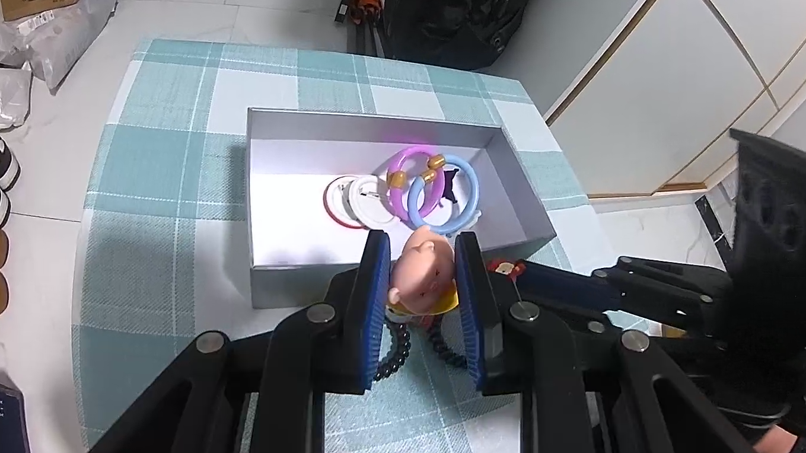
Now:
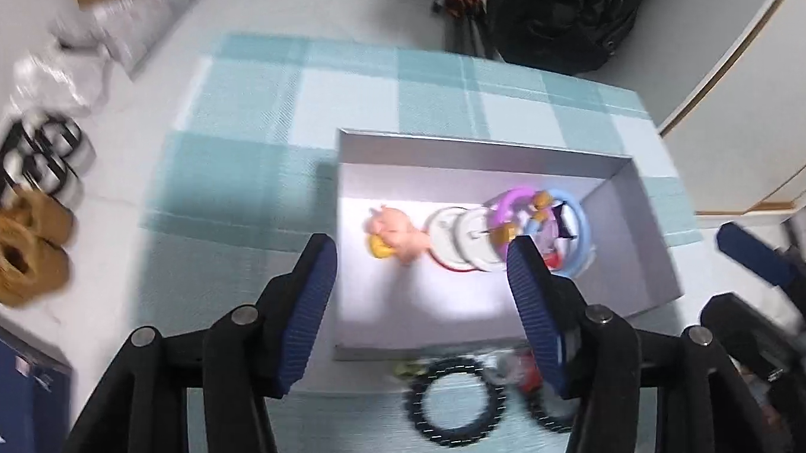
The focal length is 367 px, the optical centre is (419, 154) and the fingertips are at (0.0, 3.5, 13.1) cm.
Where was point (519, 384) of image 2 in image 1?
[418, 322]
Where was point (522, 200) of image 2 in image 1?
[407, 164]
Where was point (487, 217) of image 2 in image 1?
[377, 184]
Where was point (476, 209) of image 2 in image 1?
[367, 177]
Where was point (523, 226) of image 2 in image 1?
[408, 186]
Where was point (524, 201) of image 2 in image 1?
[409, 164]
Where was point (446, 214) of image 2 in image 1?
[341, 181]
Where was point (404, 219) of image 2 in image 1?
[306, 187]
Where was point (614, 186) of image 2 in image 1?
[489, 153]
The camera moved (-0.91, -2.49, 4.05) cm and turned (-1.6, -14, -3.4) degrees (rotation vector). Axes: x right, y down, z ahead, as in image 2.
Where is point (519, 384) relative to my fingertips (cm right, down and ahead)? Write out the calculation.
Match in image 1: (418, 322)
Lens distortion: too large to triangulate
Depth ~ 15.7 cm
Right of the camera ~ 5.1 cm
Down from the camera ~ 11.9 cm
From the fingertips = (right, down, depth) - fingertips = (5.1, 11.9, 15.7) - (0.0, 3.5, 13.1) = (5.1, 8.4, 2.6) cm
Between the fingers? no
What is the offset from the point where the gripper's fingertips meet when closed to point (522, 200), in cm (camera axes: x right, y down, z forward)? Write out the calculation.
Match in image 1: (407, 164)
Lens distortion: small
Corrected for the turn = (407, 164) rotated by (1.6, 14, 3.4) degrees = (498, 156)
Shift in y = 156 - 200 = -44 px
Pixels from centre = 156 - 154 = 2 px
Depth = (focal length * move down - pixels from centre * move ahead) / shift = (367 * (-2.49) - 2 * 4.05) / (-44) = (-913.83 - 8.1) / (-44) = -921.93 / (-44) = 21.0 cm
Right of the camera ~ 6.1 cm
Down from the camera ~ 2.7 cm
From the fingertips = (right, down, depth) - fingertips = (6.1, 2.7, 21.0) - (0.0, 3.5, 13.1) = (6.1, -0.8, 7.9) cm
Between the fingers? no
